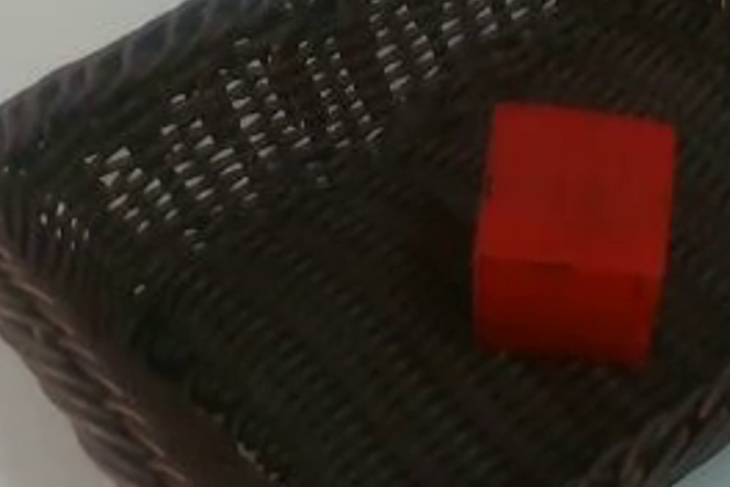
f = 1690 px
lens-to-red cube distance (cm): 44.1
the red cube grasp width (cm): 4.8
